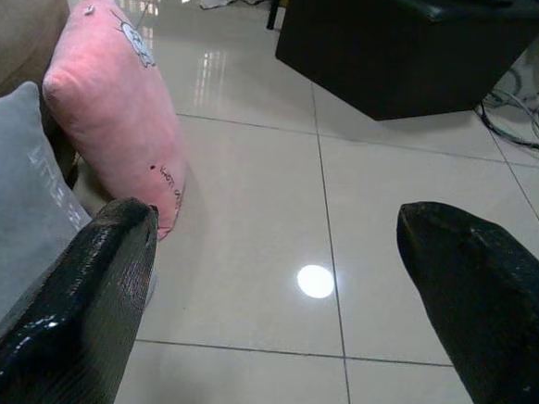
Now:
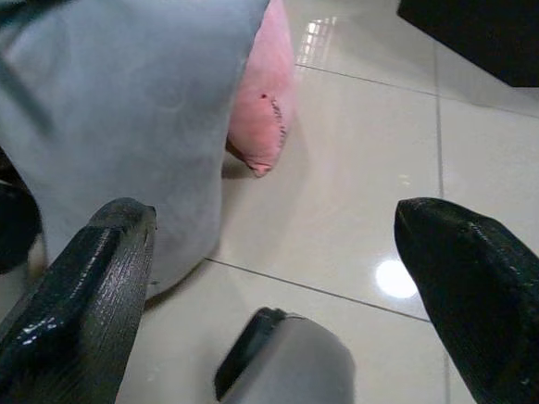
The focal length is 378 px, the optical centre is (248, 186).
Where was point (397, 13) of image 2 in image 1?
[276, 56]
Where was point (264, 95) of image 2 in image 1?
[153, 166]
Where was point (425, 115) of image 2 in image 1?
[309, 154]
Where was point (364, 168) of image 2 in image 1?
[260, 214]
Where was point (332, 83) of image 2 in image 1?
[223, 132]
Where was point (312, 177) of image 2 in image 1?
[212, 231]
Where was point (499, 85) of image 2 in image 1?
[367, 120]
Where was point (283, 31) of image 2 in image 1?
[165, 103]
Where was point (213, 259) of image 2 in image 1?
hidden
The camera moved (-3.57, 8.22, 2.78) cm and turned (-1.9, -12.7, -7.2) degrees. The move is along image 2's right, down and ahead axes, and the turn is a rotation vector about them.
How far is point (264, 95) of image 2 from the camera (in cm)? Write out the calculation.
In image 1: (153, 166)
Lens distortion: small
Corrected for the turn = (153, 166) rotated by (1.9, 12.7, 7.2) degrees = (242, 148)
Shift in y = 148 - 95 = 53 px
Pixels from centre = 148 - 186 = -38 px
Depth = (focal length · move down - pixels from centre · move ahead) / shift = (378 · 8.22 - (-38) · 2.78) / 53 = (3107.16 - (-105.64)) / 53 = 3212.8 / 53 = 60.6 cm
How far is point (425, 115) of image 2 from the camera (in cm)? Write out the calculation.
In image 1: (309, 154)
Lens distortion: small
Corrected for the turn = (309, 154) rotated by (1.9, 12.7, 7.2) degrees = (405, 153)
Shift in y = 153 - 115 = 38 px
Pixels from centre = 153 - 186 = -33 px
Depth = (focal length · move down - pixels from centre · move ahead) / shift = (378 · 8.22 - (-33) · 2.78) / 38 = (3107.16 - (-91.74)) / 38 = 3198.9 / 38 = 84.2 cm
